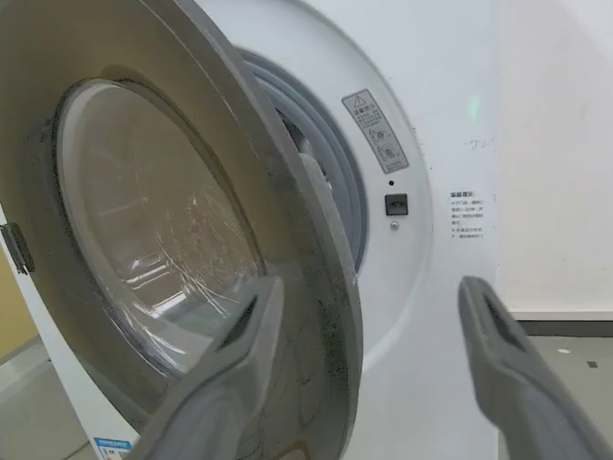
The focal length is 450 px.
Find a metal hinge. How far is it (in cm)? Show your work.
Location: (11, 230)
Edges: (7, 223), (27, 274)
Apparent span = √((27 - 7)² + (274 - 223)²) = 55 px
Real span ≈ 6.4 cm
Depth = focal length · real span / apparent span = 450 · 6.4 / 55 = 52.4 cm
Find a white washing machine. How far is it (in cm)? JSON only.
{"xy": [354, 19], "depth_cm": 37.8}
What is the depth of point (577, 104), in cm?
83.1
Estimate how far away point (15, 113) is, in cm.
43.8
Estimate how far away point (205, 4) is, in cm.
41.4
